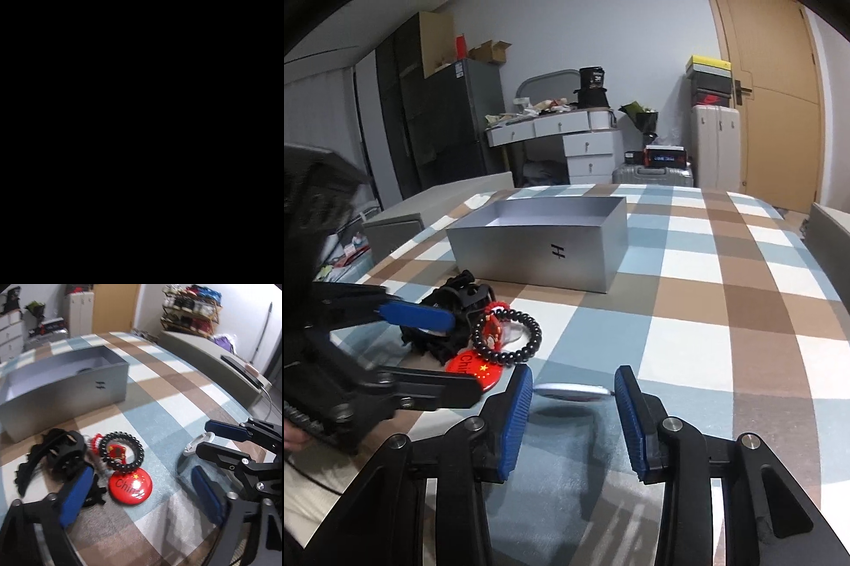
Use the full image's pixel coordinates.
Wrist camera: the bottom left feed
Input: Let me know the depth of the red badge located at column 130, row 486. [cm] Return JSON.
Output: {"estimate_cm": 12.4}
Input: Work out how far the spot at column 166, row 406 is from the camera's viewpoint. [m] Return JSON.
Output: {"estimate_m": 0.223}
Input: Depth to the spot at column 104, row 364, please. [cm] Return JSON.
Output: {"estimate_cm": 23.1}
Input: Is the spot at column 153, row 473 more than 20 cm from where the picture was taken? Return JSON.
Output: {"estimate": false}
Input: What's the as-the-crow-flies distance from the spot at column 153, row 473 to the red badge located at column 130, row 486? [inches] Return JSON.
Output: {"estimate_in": 1.3}
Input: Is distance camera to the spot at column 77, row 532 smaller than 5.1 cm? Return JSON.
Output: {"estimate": false}
